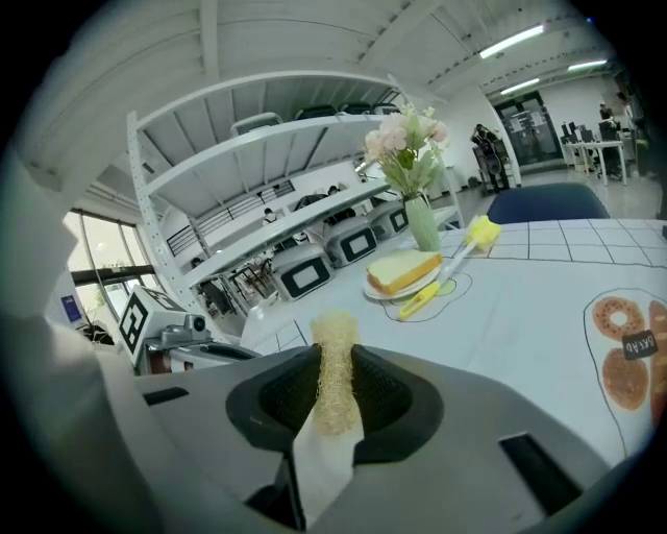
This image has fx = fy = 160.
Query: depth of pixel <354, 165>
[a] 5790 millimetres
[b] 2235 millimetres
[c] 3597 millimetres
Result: c
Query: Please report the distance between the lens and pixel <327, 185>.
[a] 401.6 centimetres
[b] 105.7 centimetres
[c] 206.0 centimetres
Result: a
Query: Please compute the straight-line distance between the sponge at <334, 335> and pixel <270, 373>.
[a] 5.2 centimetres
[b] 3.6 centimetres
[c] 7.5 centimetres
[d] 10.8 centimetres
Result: a
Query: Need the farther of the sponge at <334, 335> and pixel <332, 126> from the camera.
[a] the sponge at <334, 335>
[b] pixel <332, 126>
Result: b
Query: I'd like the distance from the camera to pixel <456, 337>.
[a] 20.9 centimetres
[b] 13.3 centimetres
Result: b
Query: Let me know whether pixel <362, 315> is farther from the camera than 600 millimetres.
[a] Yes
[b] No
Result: b
